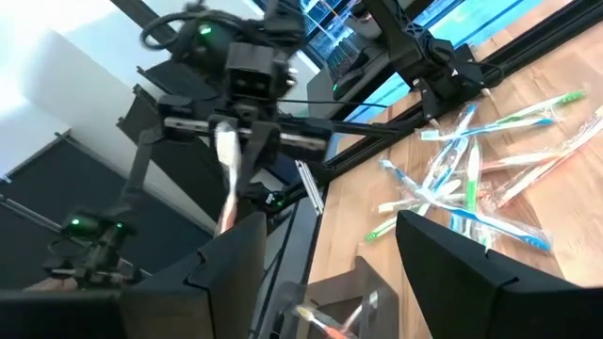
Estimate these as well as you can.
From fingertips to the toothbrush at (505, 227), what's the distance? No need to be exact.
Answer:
The gap is 34 centimetres.
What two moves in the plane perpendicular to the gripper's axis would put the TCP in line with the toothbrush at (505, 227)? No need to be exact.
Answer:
The gripper should go 22 centimetres to the right and 13 centimetres down.
